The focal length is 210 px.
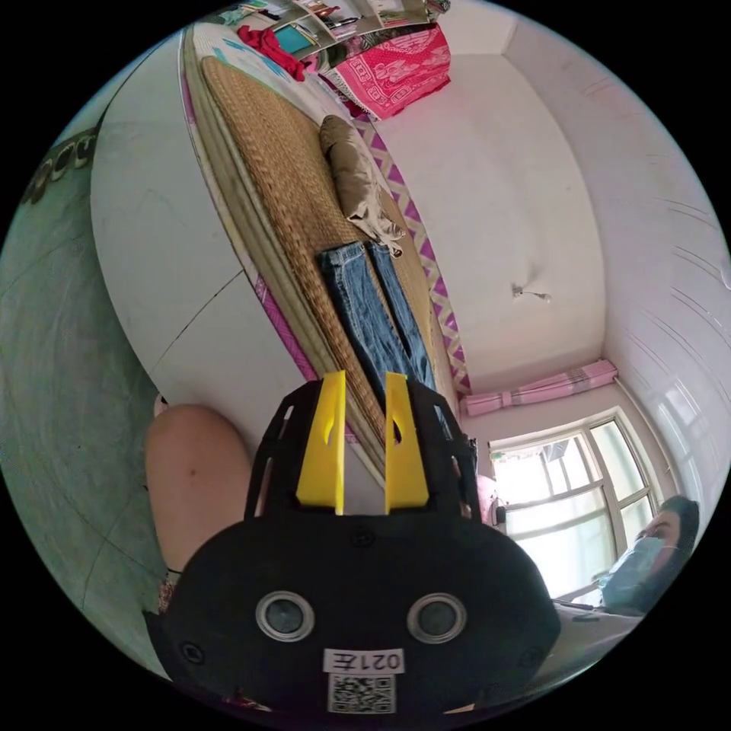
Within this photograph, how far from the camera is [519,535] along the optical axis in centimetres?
117.0

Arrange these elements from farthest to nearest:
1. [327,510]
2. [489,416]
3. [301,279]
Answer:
[489,416]
[301,279]
[327,510]

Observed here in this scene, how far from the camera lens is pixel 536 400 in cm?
189.9

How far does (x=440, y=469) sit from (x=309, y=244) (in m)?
0.213

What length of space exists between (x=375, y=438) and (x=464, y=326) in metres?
2.095

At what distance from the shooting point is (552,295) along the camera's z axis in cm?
158.4

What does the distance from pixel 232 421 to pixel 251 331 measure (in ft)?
0.654

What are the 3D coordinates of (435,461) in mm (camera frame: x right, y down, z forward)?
(25, 33, 72)

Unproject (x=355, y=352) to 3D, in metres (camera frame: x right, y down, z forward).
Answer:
(-0.012, -0.019, 0.225)

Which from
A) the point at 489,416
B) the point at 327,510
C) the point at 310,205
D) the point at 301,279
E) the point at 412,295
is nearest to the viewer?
the point at 327,510

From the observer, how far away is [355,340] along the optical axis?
0.220m

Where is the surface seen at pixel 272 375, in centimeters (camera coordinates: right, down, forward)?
(-10.0, 0.5, 21.5)

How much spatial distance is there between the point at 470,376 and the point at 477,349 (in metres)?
0.345

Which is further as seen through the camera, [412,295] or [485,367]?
[485,367]

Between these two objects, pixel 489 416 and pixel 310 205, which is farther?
pixel 489 416

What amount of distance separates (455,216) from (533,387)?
1882 mm

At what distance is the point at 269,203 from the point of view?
0.137 m

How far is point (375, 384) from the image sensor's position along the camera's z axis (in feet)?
0.790

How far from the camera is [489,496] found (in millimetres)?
1145

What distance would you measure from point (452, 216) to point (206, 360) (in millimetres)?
2047

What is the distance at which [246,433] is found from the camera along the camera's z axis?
0.310m

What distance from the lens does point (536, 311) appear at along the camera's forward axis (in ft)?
5.656

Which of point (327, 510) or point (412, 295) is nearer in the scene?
point (327, 510)
